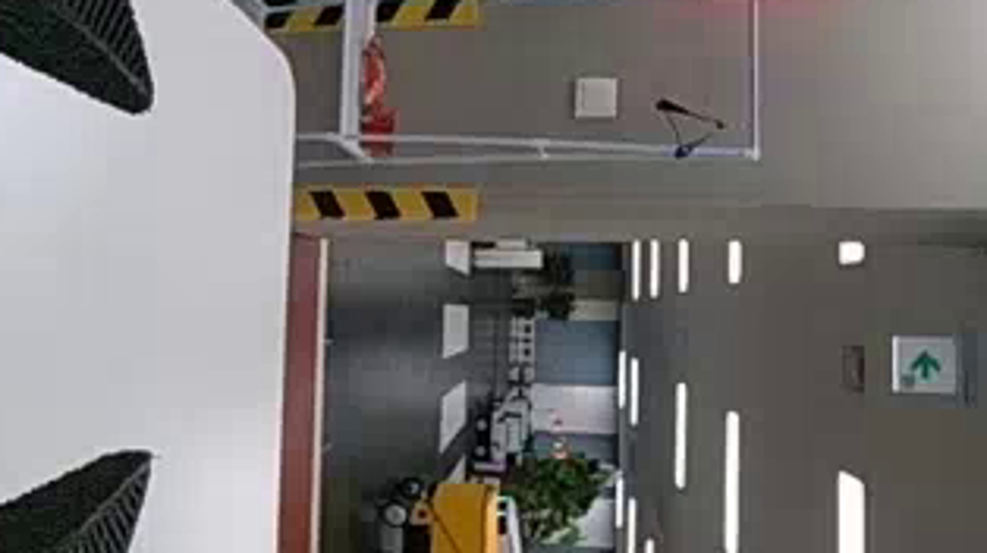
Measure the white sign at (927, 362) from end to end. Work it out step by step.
Physical size ≈ 22.7 cm
Edges: (927, 337), (927, 394)
Size in the image = 394 - 337 = 57 px
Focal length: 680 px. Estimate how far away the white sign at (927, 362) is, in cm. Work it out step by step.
Distance = focal length · physical size / size in the image = 680 · 22.7 / 57 = 270.8 cm
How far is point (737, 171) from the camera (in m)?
2.005
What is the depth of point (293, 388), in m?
2.918
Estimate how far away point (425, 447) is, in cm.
599.0
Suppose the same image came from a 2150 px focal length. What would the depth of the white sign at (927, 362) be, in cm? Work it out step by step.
Distance = focal length · physical size / size in the image = 2150 · 22.7 / 57 = 856.2 cm
